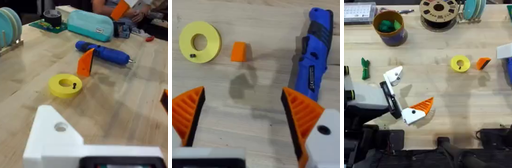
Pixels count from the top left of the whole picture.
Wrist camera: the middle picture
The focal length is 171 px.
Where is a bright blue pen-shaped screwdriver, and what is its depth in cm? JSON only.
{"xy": [315, 51], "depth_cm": 32.1}
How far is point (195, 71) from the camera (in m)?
0.389
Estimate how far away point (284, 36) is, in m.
0.363
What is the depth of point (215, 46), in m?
0.363
